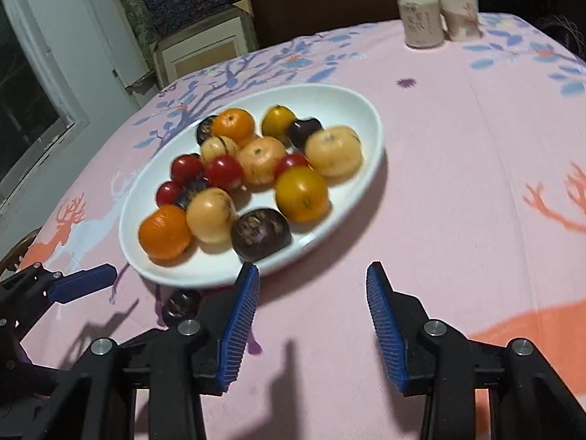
- In a mirrored, selfie-style preview of this shot, which way from the paper cup is the red tomato seen at (x=225, y=171): right or left?
- right
- If the paper cup were mistakenly moved to exactly where the small dark round fruit seen at (x=261, y=232) is, would it shift to the right or left?
- left
- Someone ordered these by distance from the lens, farthest first: the red tomato seen at (x=225, y=171), then the paper cup. Is that correct or wrong?
- wrong
